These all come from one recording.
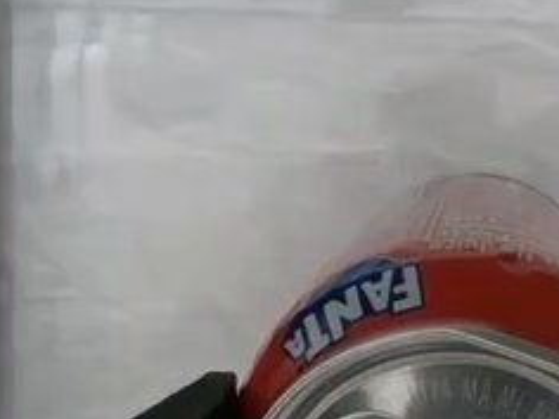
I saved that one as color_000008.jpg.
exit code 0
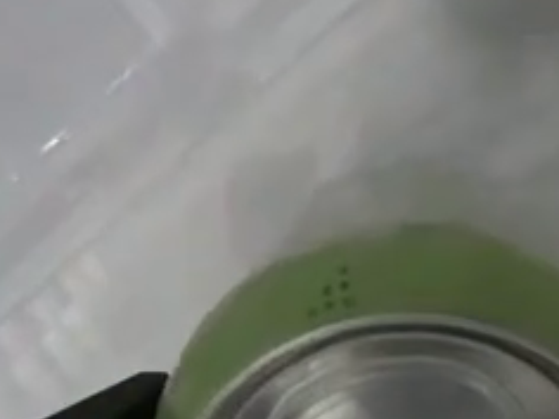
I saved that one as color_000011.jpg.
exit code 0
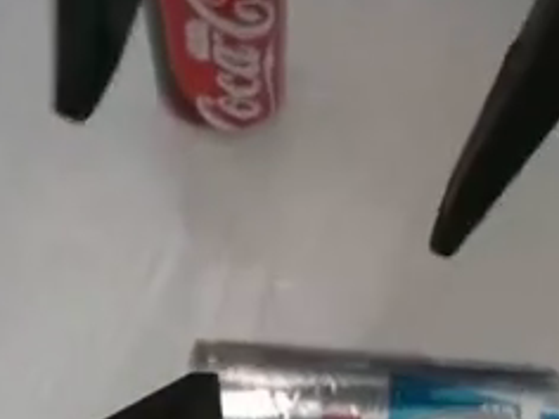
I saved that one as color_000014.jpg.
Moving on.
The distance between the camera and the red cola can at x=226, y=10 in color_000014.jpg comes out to thirty-four centimetres.
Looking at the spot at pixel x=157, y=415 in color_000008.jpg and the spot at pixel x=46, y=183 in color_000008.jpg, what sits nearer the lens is the spot at pixel x=157, y=415 in color_000008.jpg.
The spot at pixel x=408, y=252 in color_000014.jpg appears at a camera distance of thirty-five centimetres.
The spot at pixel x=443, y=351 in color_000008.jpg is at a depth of nine centimetres.
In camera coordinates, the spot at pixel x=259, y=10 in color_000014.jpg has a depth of thirty-four centimetres.
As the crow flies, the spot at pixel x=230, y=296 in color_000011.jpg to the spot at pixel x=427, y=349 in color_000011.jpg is three centimetres.
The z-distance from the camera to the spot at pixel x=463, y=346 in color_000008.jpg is nine centimetres.
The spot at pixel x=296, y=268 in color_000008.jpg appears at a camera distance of twenty-one centimetres.
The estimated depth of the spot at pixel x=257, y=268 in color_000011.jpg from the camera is twenty centimetres.
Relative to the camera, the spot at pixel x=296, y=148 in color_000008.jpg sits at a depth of twenty-one centimetres.
